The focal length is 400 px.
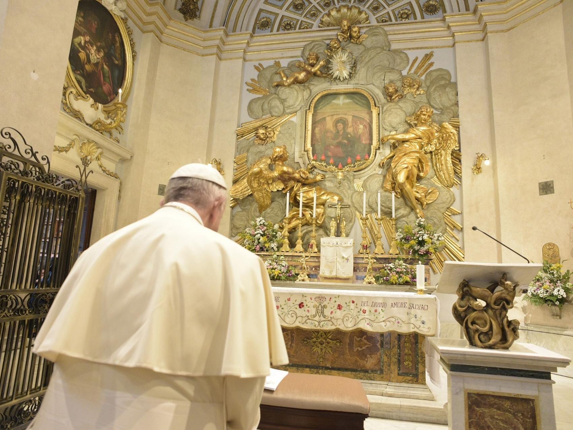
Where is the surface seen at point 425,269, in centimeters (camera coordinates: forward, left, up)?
(724, -251, -98)

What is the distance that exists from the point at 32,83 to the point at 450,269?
168 inches

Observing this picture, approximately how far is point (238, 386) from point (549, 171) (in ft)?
25.8

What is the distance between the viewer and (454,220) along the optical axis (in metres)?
8.05

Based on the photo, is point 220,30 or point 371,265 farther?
point 220,30

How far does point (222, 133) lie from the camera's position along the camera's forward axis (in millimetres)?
9403

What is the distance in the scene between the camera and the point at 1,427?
329 centimetres

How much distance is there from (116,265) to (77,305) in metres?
0.18

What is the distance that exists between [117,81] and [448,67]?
7.09 m

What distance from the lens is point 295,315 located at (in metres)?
4.69

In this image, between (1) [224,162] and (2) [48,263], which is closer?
(2) [48,263]

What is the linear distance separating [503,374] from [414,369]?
1.79 meters

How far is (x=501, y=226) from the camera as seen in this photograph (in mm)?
7607

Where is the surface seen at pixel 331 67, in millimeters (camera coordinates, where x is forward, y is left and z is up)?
(9471, -1076, 3493)

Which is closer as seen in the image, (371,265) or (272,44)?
(371,265)

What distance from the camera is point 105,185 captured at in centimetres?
747

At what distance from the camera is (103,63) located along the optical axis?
757cm

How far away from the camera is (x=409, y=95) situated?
8.91 m

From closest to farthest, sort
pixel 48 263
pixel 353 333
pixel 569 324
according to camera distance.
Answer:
pixel 48 263, pixel 353 333, pixel 569 324

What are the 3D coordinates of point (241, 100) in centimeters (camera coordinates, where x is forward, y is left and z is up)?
(974, 110, 280)

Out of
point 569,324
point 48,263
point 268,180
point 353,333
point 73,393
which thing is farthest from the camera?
point 268,180

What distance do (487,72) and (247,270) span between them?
8914 millimetres

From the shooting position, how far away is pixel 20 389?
365 centimetres
